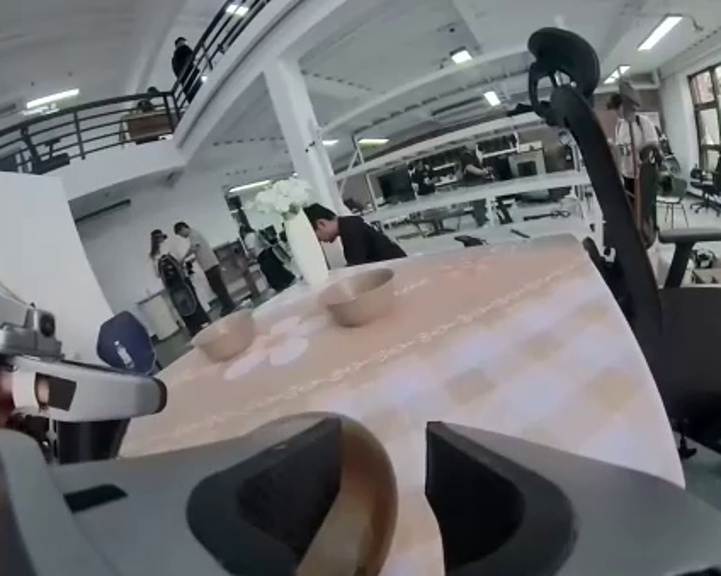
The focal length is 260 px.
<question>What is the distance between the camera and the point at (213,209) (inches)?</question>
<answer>187.1 in</answer>
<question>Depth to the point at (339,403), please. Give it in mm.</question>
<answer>216 mm</answer>
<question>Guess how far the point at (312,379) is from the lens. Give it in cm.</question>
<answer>26.7 cm</answer>
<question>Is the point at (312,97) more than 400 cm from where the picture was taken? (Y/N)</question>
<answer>N</answer>
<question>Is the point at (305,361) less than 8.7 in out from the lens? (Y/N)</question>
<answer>N</answer>
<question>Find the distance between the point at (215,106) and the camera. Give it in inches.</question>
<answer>95.8 in</answer>
